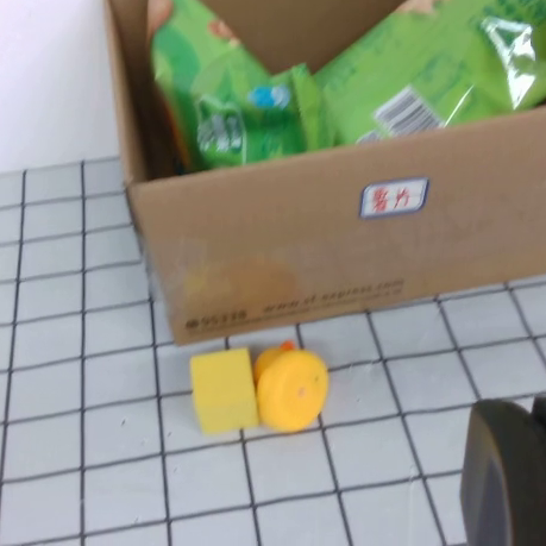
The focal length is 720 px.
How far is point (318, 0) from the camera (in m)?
0.523
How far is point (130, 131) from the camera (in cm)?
42.1
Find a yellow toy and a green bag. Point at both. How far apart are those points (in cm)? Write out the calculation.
Yellow toy: pixel (286, 394), depth ≈ 41.4 cm
Green bag: pixel (233, 114), depth ≈ 39.7 cm
Difference across the image ≈ 16.0 cm
Depth difference = 41.4 - 39.7 = 1.7 cm
Distance = √(difference across the image² + depth difference²) = √(16.0² + 1.7²) = 16.1 cm
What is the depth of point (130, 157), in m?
0.383
